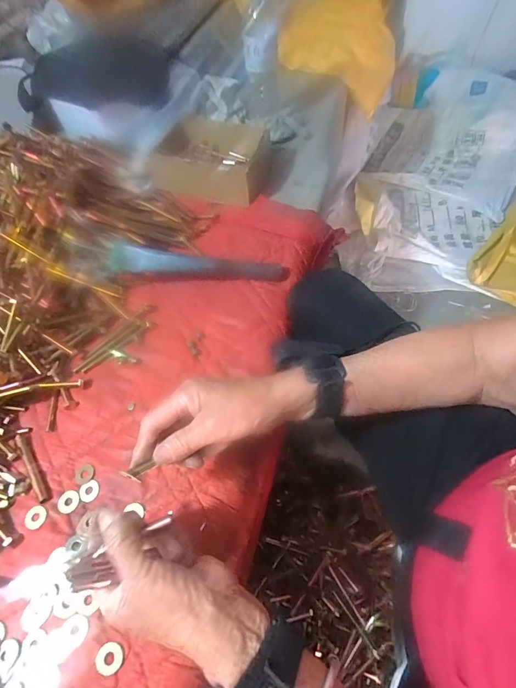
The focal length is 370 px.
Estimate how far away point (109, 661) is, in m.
0.317
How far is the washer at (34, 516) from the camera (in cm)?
38.6
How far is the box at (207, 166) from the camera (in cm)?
67.2
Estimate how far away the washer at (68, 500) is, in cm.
39.3
